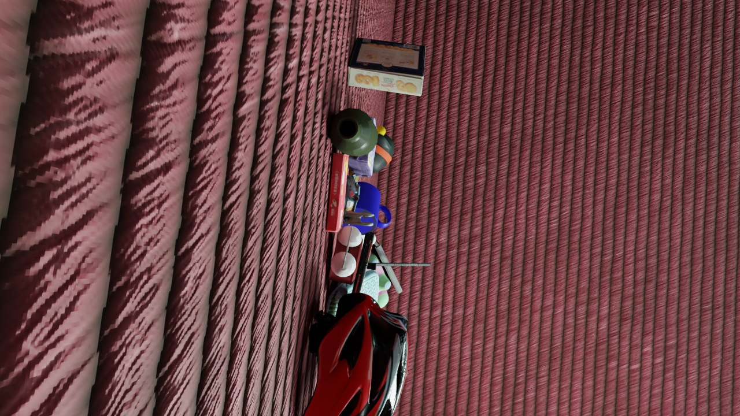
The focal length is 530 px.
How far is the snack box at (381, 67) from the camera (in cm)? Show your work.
Edges: (348, 62), (423, 72)
True size ≈ 14.8 cm
Size in the image = √((423 - 348)² + (72 - 62)²) = 76 px
Distance from the camera = focal length · true size / size in the image = 530 · 14.8 / 76 = 103.2 cm
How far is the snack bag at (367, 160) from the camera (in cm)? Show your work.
Edges: (371, 117), (363, 176)
True size ≈ 12.5 cm
Size in the image = √((371 - 363)² + (176 - 117)²) = 60 px
Distance from the camera = focal length · true size / size in the image = 530 · 12.5 / 60 = 110.4 cm
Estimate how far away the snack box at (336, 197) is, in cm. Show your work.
Edges: (341, 153), (333, 232)
True size ≈ 13.8 cm
Size in the image = √((341 - 333)² + (232 - 153)²) = 79 px
Distance from the camera = focal length · true size / size in the image = 530 · 13.8 / 79 = 92.6 cm
